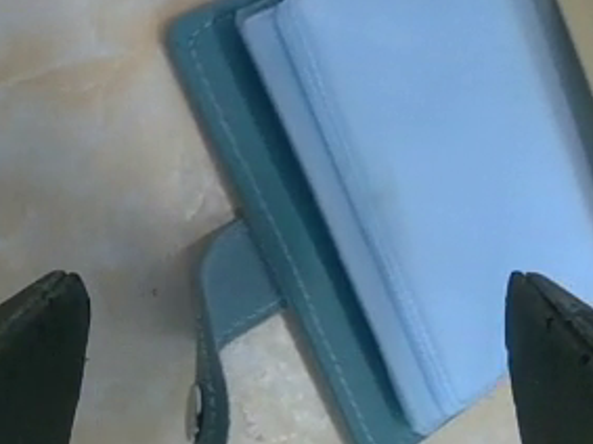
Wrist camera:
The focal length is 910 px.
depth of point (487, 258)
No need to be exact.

Looking through the camera, point (487, 258) is about 20 centimeters away.

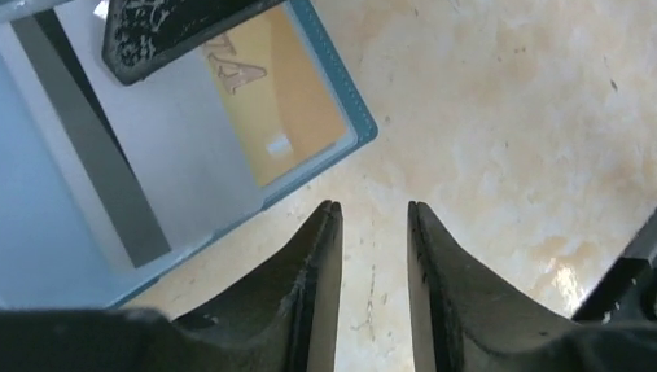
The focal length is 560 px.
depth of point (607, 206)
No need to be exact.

Looking through the camera, point (607, 206) is about 31 centimeters away.

